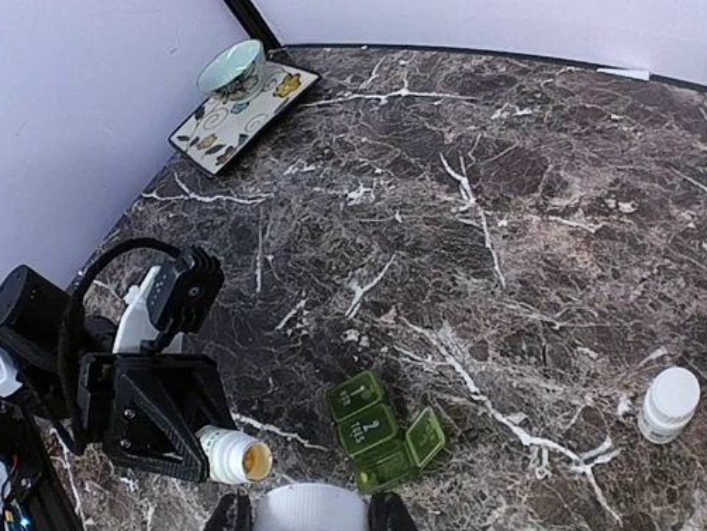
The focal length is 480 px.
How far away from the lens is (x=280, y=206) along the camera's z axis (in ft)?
1.774

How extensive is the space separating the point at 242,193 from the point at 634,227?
1.447 feet

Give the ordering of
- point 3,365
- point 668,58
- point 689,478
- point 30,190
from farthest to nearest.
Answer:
point 30,190 > point 668,58 > point 3,365 > point 689,478

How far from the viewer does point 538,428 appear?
0.980 feet

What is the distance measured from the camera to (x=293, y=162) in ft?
1.896

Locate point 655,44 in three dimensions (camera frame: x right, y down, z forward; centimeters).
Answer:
(32.0, -22.7, 40.2)

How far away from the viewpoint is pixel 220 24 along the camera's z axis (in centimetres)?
77.5

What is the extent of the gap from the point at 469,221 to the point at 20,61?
65.8 cm

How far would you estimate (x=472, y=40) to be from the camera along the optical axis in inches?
22.45

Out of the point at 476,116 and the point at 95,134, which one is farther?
the point at 95,134

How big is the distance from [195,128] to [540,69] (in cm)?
52.1

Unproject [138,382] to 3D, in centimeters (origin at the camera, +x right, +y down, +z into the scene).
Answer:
(-12.5, 6.9, 25.8)

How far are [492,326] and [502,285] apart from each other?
0.118ft

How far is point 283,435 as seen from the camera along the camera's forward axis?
377 millimetres

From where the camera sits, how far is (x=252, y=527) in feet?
0.264

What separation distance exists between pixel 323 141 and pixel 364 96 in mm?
84

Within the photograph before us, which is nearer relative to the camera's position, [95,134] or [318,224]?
[318,224]

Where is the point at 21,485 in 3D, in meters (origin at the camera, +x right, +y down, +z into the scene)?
(-0.401, 0.272, 0.450)

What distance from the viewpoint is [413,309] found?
393mm

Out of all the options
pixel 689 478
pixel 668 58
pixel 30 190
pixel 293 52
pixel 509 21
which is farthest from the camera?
pixel 293 52

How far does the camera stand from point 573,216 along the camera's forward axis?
37.5cm

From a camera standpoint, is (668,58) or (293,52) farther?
(293,52)

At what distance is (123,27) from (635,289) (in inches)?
30.55
